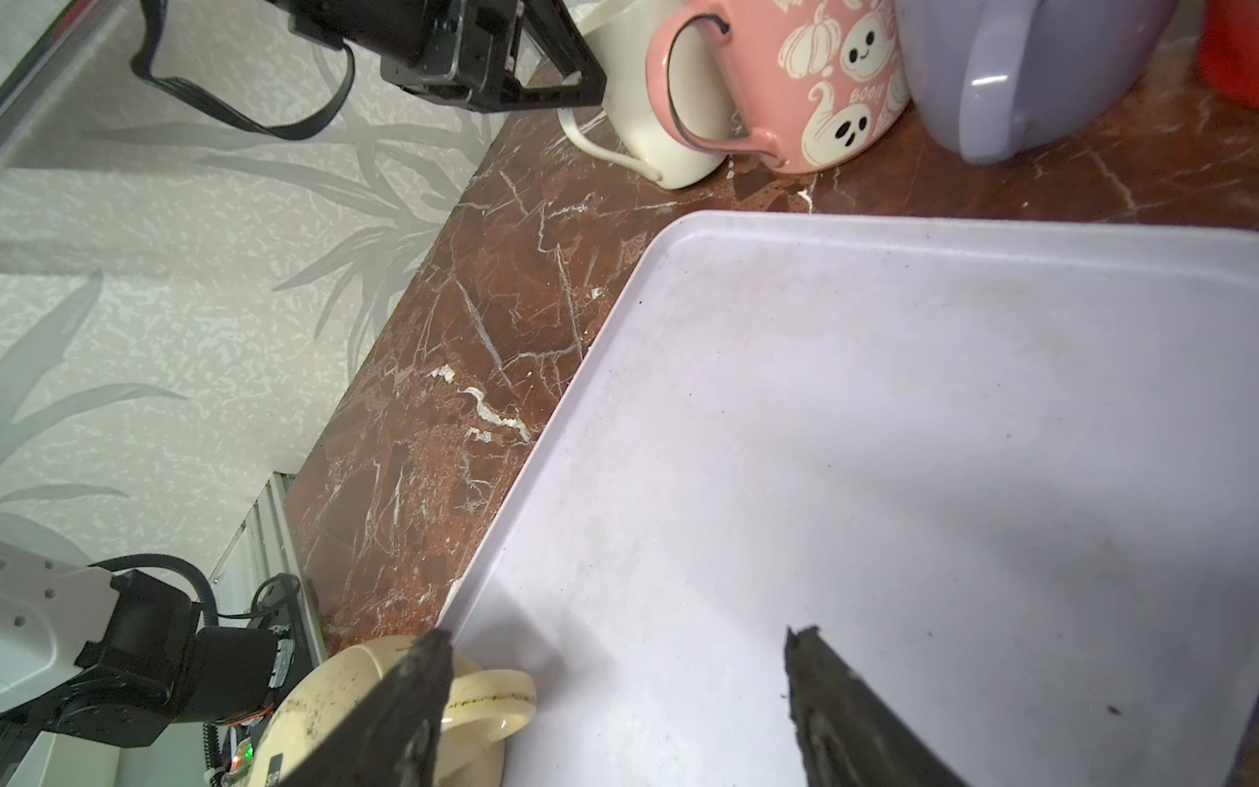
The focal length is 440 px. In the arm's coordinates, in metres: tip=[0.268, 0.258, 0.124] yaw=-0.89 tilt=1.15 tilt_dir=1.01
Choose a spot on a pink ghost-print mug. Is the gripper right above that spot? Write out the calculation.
Pink ghost-print mug: pixel (806, 56)
Spot straight below the gripper: (780, 671)
Error right in the image ≈ 0.083 m
Error up in the image ≈ 0.220 m
Image right, in the arm's axes = (cos(yaw), sin(yaw)) = (cos(-0.89), sin(-0.89)) = (0.629, -0.777)
Image up, in the arm's axes = (-sin(yaw), cos(yaw)) = (0.777, 0.629)
Move = error right × image right + error up × image up = 0.083 × (0.629, -0.777) + 0.220 × (0.777, 0.629) = (0.223, 0.074) m
Target = tip + move = (0.268, 0.258) + (0.223, 0.074) = (0.491, 0.332) m
Distance to move = √(0.223² + 0.074²) = 0.235 m
Lined up (within 0.02 m)? 0.235 ≥ 0.02, so no
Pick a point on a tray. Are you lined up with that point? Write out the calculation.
Tray: pixel (907, 433)
Spot straight below the gripper: (780, 671)
Error right in the image ≈ 0.067 m
Error up in the image ≈ 0.075 m
Image right, in the arm's axes = (cos(yaw), sin(yaw)) = (cos(-0.89), sin(-0.89)) = (0.629, -0.777)
Image up, in the arm's axes = (-sin(yaw), cos(yaw)) = (0.777, 0.629)
Move = error right × image right + error up × image up = 0.067 × (0.629, -0.777) + 0.075 × (0.777, 0.629) = (0.100, -0.005) m
Target = tip + move = (0.268, 0.258) + (0.100, -0.005) = (0.368, 0.253) m
Distance to move = √(0.100² + (-0.005)²) = 0.100 m
Lined up (within 0.02 m)? 0.100 ≥ 0.02, so no
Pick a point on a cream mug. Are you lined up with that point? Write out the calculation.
Cream mug: pixel (492, 703)
Spot straight below the gripper: (780, 671)
Error right in the image ≈ -0.107 m
Error up in the image ≈ -0.008 m
Image right, in the arm's axes = (cos(yaw), sin(yaw)) = (cos(-0.89), sin(-0.89)) = (0.629, -0.777)
Image up, in the arm's axes = (-sin(yaw), cos(yaw)) = (0.777, 0.629)
Move = error right × image right + error up × image up = -0.107 × (0.629, -0.777) + (-0.008) × (0.777, 0.629) = (-0.074, 0.078) m
Target = tip + move = (0.268, 0.258) + (-0.074, 0.078) = (0.194, 0.336) m
Distance to move = √((-0.074)² + 0.078²) = 0.108 m
Lined up (within 0.02 m)? 0.108 ≥ 0.02, so no
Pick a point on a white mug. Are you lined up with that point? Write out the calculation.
White mug: pixel (618, 28)
Spot straight below the gripper: (780, 671)
Error right in the image ≈ 0.011 m, after correcting for the viewing angle (in raw pixels, the point is left of the landing spot)
Error up in the image ≈ 0.269 m
Image right, in the arm's axes = (cos(yaw), sin(yaw)) = (cos(-0.89), sin(-0.89)) = (0.629, -0.777)
Image up, in the arm's axes = (-sin(yaw), cos(yaw)) = (0.777, 0.629)
Move = error right × image right + error up × image up = 0.011 × (0.629, -0.777) + 0.269 × (0.777, 0.629) = (0.216, 0.161) m
Target = tip + move = (0.268, 0.258) + (0.216, 0.161) = (0.484, 0.419) m
Distance to move = √(0.216² + 0.161²) = 0.269 m
Lined up (within 0.02 m)? 0.269 ≥ 0.02, so no
